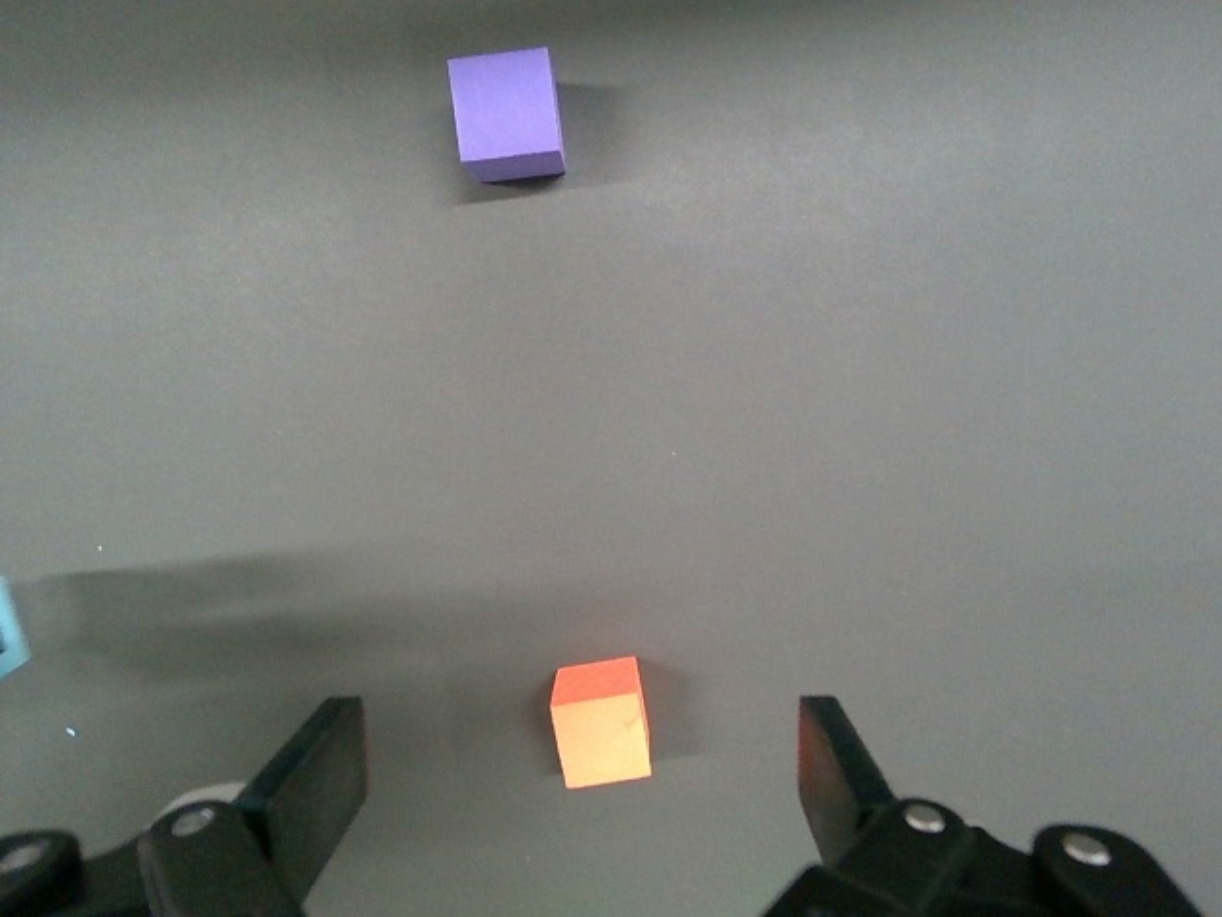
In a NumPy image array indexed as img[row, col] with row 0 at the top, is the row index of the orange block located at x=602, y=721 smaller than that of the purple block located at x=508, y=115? no
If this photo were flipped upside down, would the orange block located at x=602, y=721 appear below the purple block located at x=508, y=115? no
